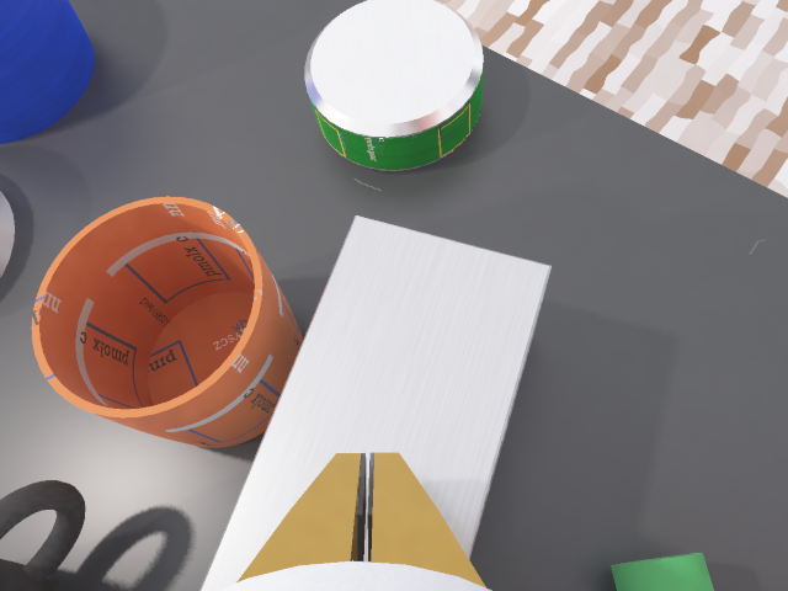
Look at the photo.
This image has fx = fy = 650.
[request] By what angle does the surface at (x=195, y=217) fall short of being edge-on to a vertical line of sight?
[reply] 0 deg
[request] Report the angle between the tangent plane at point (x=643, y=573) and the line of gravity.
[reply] 57 deg
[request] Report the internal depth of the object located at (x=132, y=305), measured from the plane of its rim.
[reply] 74 mm
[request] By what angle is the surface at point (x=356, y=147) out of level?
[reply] 90 deg
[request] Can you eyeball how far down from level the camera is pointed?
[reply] 66 deg
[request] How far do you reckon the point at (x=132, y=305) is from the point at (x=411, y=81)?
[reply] 158 mm
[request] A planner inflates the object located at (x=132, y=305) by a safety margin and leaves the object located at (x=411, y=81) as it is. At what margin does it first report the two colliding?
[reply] 76 mm
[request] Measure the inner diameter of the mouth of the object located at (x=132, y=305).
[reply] 76 mm
